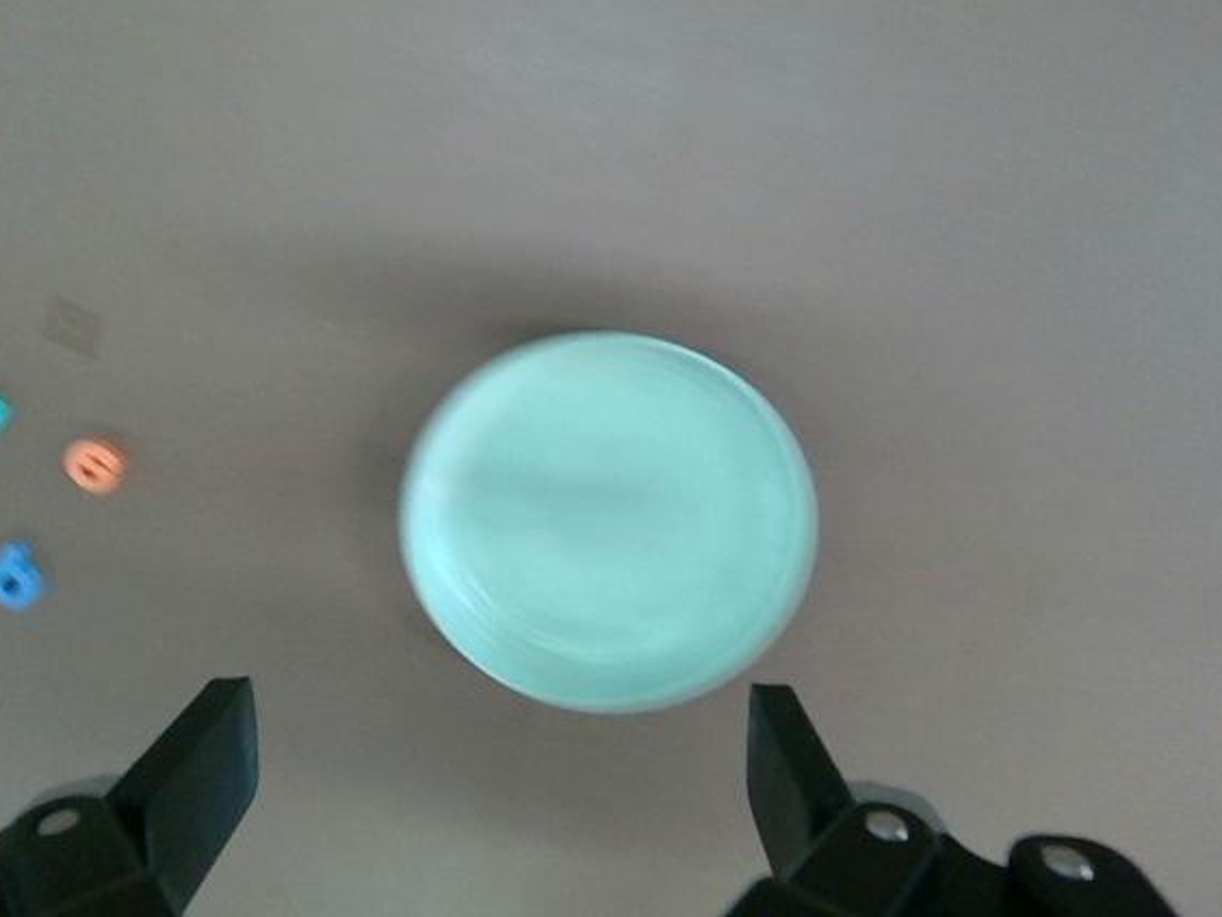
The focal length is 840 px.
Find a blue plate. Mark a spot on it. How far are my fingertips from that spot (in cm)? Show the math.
Where the fingertips would meet: at (511, 705), depth ~ 16.4 cm
Blue plate: at (612, 499), depth ~ 42.3 cm
Ahead = object depth - fingertip depth = 42.3 - 16.4 = 25.9 cm
Right of the fingertips ~ 3.4 cm
Down from the fingertips ~ -1.0 cm
Distance = sqrt(ahead**2 + right**2 + down**2) = sqrt(25.9**2 + 3.4**2 + (-1.0)**2) = 26.1 cm
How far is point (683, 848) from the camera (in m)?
0.484
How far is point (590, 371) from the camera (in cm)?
40.4
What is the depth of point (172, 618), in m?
0.457
